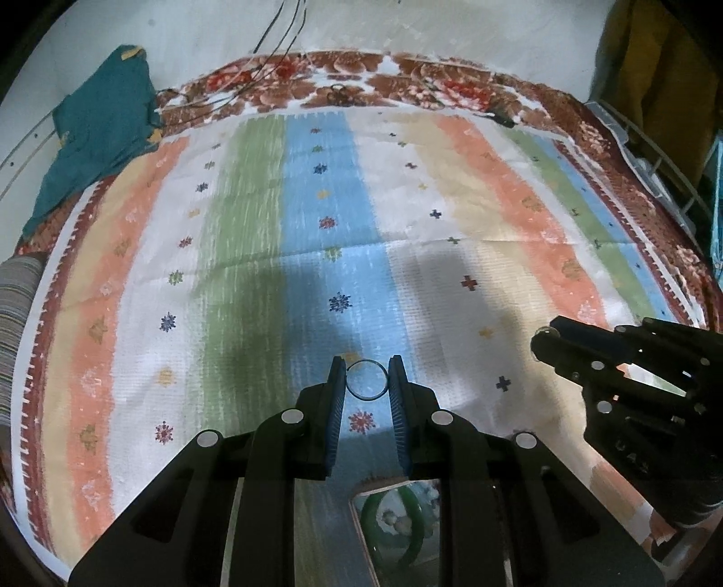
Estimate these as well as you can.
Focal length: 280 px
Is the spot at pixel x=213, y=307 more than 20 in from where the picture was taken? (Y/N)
N
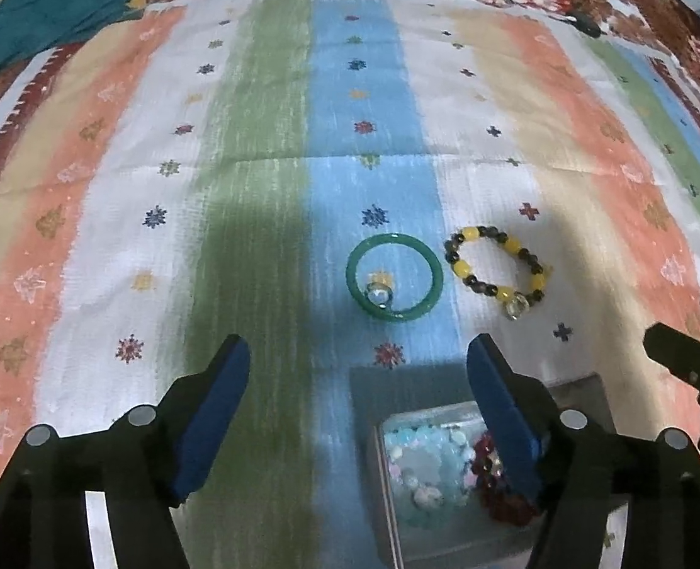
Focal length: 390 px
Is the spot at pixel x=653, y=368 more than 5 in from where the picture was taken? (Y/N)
Y
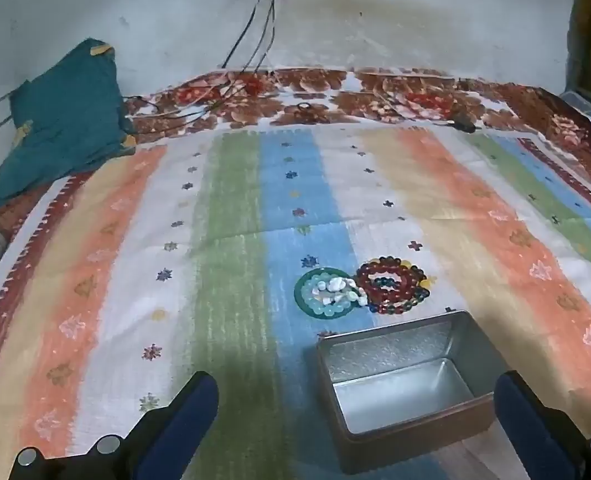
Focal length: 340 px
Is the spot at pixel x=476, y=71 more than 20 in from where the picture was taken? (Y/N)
Y
